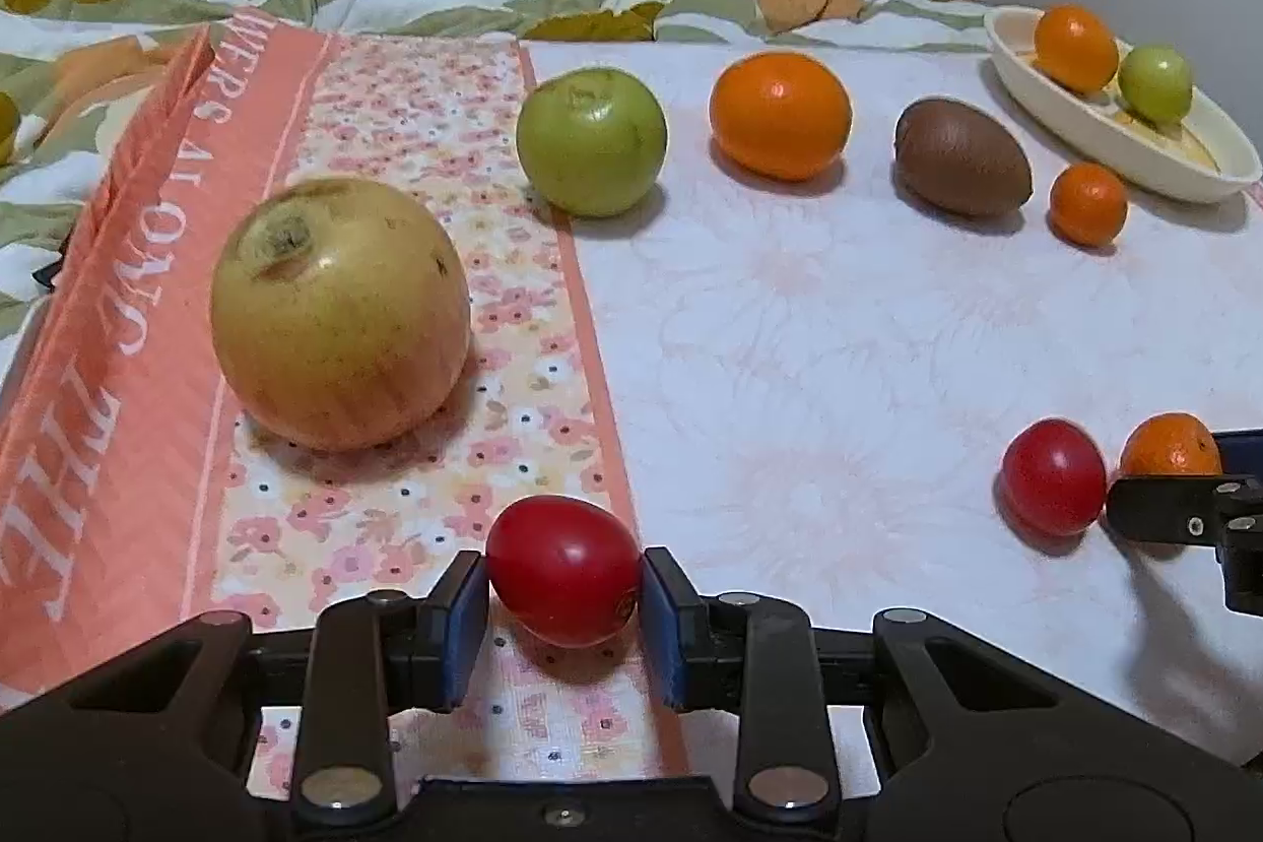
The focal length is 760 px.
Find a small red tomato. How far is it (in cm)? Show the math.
Location: (561, 572)
Endpoints: (563, 496), (563, 647)
Size in pixels = 647 − 496 = 151 px
Real size ≈ 3.0 cm
Distance = focal length × real size ÷ size in pixels = 760 × 3.0 ÷ 151 = 15.1 cm
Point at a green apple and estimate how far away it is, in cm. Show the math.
Location: (591, 140)
Endpoints: (516, 143), (667, 143)
Size in pixels = 667 − 516 = 151 px
Real size ≈ 5.1 cm
Distance = focal length × real size ÷ size in pixels = 760 × 5.1 ÷ 151 = 25.7 cm
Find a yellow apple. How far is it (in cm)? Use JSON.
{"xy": [340, 313], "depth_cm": 16.5}
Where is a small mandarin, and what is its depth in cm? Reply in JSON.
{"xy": [1087, 203], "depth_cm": 25.7}
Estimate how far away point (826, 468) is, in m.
0.199
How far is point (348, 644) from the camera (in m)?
0.093
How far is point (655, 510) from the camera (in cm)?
19.1
